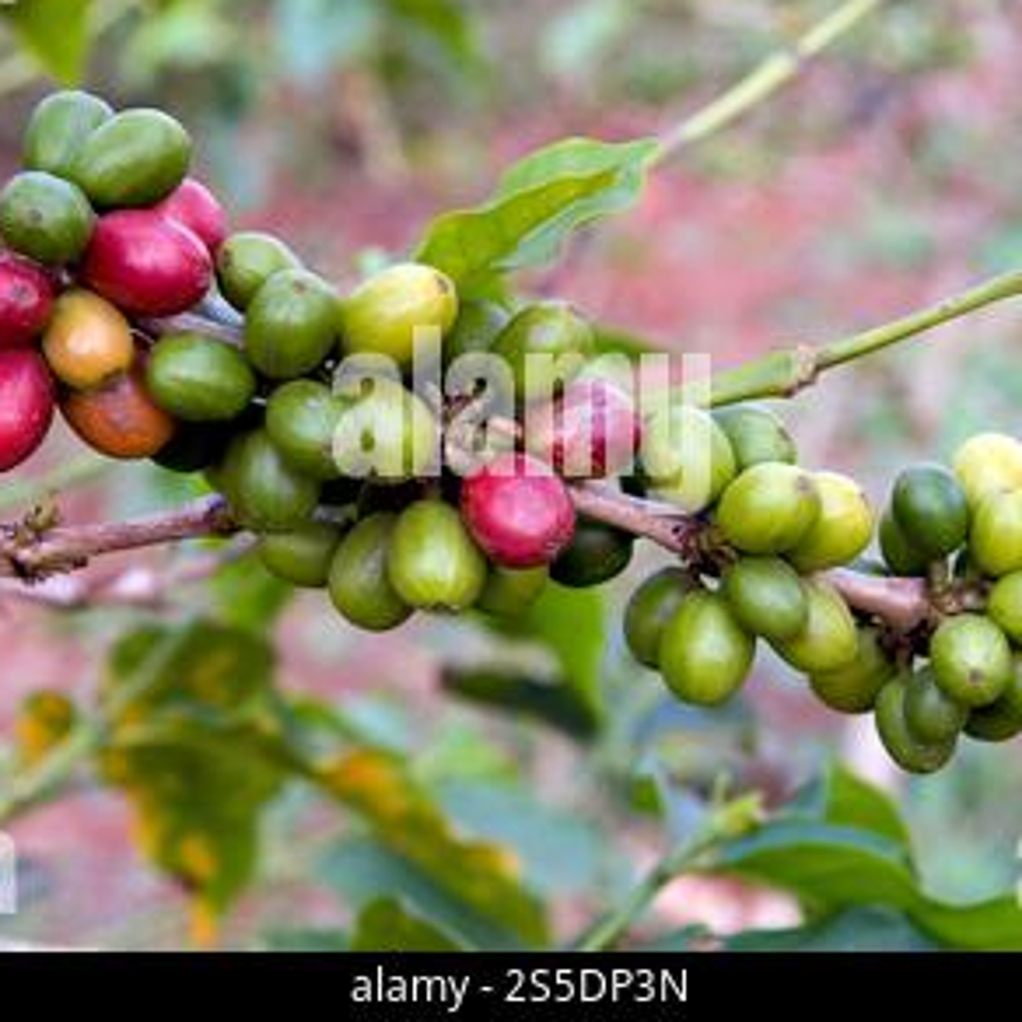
Find the true width of the red coffee cherry at <145, 264>. In mm, please. Leave out the unit.
Answer: 12
The green coffee cherry at <365, 575> — real length in mm? Leave out the unit.
Answer: 14
Need depth of the green coffee cherry at <365, 575> from the camera. In mm, please. Leave out the unit.
Answer: 378
